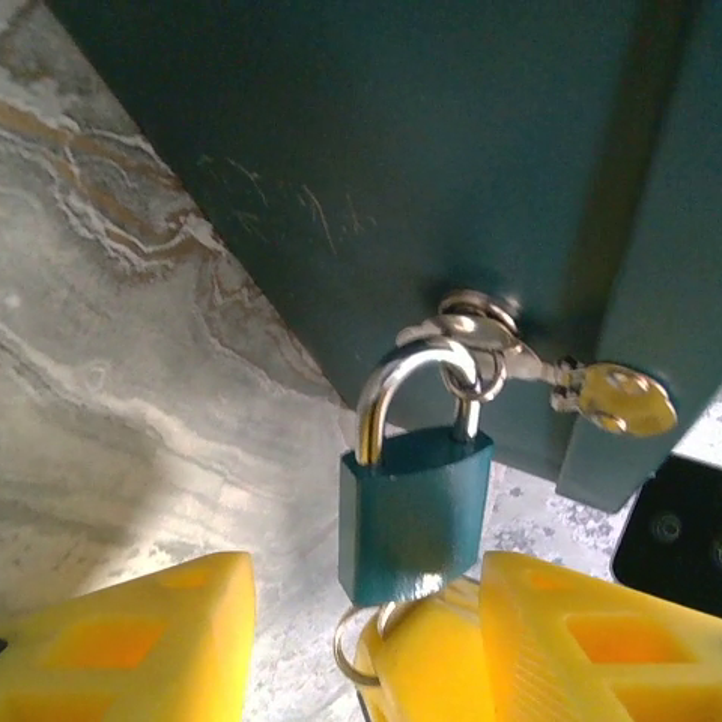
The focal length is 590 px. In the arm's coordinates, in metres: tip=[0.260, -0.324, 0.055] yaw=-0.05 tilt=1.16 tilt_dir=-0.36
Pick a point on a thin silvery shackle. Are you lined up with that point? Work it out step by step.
Thin silvery shackle: pixel (375, 406)
Where the gripper would land if lowered straight down: (163, 494)
Error right in the picture ≈ 0.010 m
Error up in the picture ≈ 0.030 m
Picture right, in the arm's axes = (cos(yaw), sin(yaw)) = (cos(-0.05), sin(-0.05)) = (0.999, -0.050)
Picture up, in the arm's axes = (-sin(yaw), cos(yaw)) = (0.050, 0.999)
Move = error right × picture right + error up × picture up = 0.010 × (0.999, -0.050) + 0.030 × (0.050, 0.999) = (0.011, 0.029) m
Goal = tip + move = (0.260, -0.324) + (0.011, 0.029) = (0.271, -0.295) m
Length of the move = √(0.011² + 0.029²) = 0.031 m
Lined up (within 0.02 m)? 0.031 ≥ 0.02, so no
